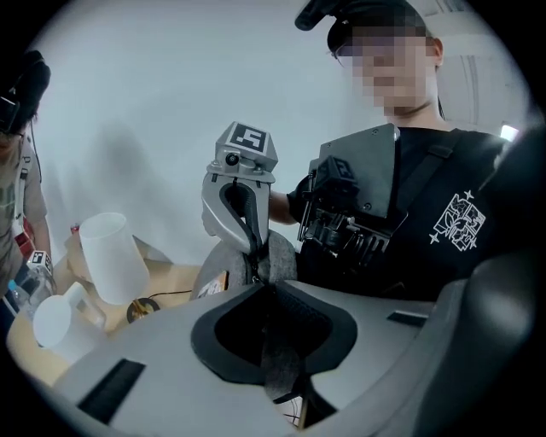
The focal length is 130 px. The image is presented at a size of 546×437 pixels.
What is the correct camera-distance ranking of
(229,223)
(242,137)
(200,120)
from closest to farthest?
(229,223) → (242,137) → (200,120)

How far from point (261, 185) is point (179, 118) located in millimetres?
479

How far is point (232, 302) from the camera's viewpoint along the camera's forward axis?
6.9cm

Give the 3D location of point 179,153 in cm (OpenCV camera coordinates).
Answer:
(-34.0, -23.9, 38.4)

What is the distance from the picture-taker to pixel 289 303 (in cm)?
7.9

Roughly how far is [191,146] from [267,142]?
382 millimetres

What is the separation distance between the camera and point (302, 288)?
86 millimetres

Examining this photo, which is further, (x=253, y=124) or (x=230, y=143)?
(x=253, y=124)

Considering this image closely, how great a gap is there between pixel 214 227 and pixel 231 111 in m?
0.493

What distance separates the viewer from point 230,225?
11.6 centimetres

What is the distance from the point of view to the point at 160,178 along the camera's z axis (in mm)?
390

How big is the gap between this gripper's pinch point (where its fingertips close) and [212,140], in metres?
0.505

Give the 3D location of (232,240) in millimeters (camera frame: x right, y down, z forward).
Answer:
(-37, 21, 116)

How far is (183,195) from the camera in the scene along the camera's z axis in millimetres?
440

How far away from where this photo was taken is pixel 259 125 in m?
0.436

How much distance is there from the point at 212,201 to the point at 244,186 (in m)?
0.050

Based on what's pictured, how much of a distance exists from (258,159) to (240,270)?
0.492 feet

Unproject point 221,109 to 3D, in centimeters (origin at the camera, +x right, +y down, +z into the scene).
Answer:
(-18.7, -40.0, 37.3)

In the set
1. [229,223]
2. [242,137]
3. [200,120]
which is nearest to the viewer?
[229,223]

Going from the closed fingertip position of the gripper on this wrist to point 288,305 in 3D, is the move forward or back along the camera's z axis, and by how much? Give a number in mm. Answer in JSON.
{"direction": "back", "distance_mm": 31}

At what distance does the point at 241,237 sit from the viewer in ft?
0.367

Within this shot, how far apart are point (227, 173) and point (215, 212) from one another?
0.224 feet

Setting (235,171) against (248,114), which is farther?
(248,114)

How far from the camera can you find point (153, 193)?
394 millimetres

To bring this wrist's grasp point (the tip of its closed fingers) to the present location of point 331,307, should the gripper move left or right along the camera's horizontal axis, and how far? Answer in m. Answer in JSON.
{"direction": "right", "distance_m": 0.023}

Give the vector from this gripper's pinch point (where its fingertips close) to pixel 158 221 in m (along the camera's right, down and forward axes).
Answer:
(-0.483, -0.039, 0.325)

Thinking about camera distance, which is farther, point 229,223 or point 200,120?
point 200,120
